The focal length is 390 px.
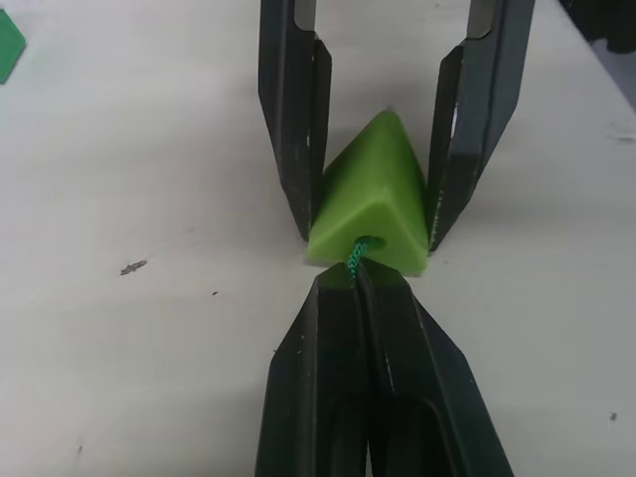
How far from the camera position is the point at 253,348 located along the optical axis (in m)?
0.094

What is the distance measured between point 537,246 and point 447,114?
0.151 ft

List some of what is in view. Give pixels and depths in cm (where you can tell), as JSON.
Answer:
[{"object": "lace", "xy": [356, 257]}, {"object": "wedge", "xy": [372, 199], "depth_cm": 8.6}]

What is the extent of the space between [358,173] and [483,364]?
5.3 cm

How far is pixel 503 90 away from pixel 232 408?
0.092 meters

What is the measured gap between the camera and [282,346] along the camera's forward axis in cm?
7.0

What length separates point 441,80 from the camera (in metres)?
0.094

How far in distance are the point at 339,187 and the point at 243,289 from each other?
3.6 cm

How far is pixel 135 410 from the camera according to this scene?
0.088 metres

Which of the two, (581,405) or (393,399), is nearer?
(393,399)

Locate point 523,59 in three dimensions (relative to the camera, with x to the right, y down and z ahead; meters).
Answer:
(0.045, -0.039, 0.084)

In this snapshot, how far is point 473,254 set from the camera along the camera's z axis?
0.106 m

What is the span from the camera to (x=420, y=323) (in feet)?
0.223

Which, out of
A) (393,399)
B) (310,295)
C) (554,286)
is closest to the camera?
(393,399)

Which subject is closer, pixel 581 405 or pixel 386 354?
pixel 386 354

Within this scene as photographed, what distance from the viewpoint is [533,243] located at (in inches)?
4.19

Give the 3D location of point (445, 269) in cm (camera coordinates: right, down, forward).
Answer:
(3.4, 0.9, 10.4)

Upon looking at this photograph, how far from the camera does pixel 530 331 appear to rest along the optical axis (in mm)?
94
